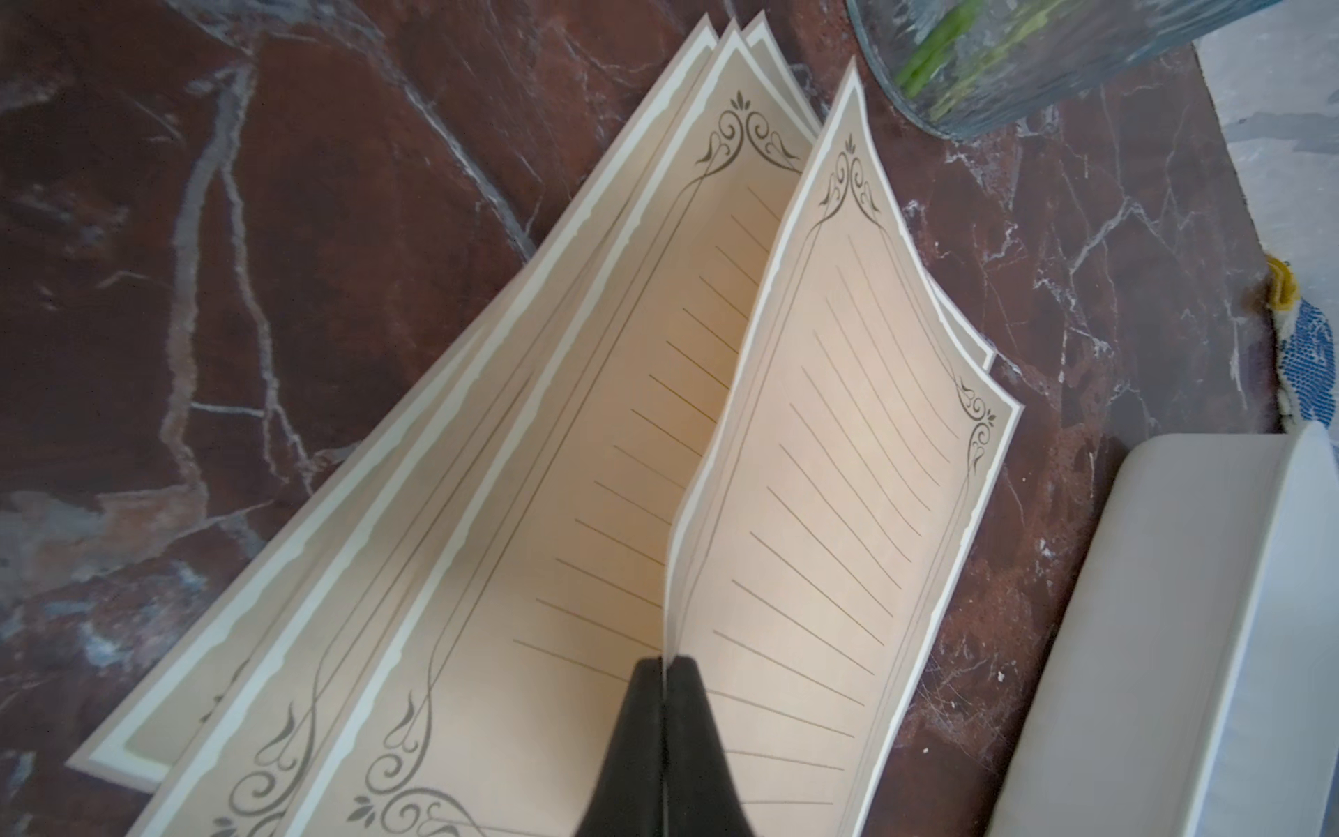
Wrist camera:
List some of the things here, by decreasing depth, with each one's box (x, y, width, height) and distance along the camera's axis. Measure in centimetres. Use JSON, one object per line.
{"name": "clear glass vase", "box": [847, 0, 431, 140], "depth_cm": 17.1}
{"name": "green plant stem", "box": [894, 0, 91, 96], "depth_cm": 17.0}

